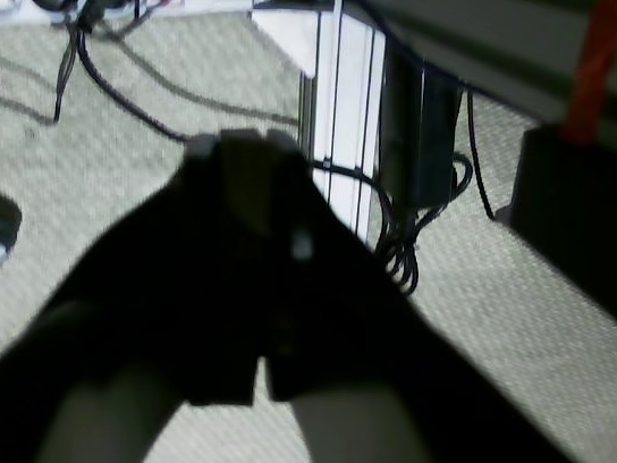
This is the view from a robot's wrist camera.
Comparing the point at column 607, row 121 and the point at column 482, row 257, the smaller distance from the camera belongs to the point at column 607, row 121.
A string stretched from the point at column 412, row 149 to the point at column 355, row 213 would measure 10 centimetres.
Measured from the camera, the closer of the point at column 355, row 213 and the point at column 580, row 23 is the point at column 580, row 23.
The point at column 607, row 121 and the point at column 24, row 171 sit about 52 centimetres from each other.
